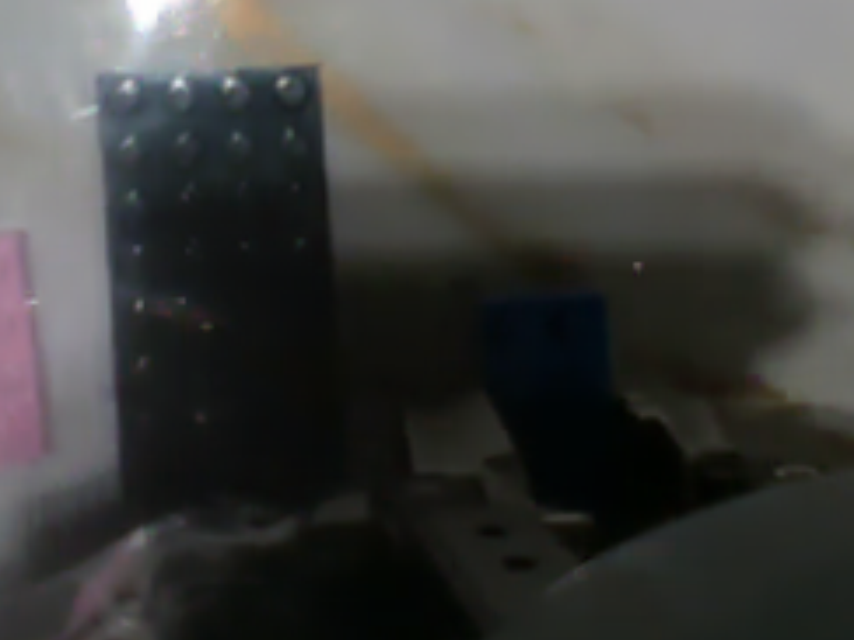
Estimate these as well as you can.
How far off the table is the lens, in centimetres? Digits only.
22.7
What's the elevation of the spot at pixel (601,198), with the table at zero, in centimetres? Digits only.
0.0
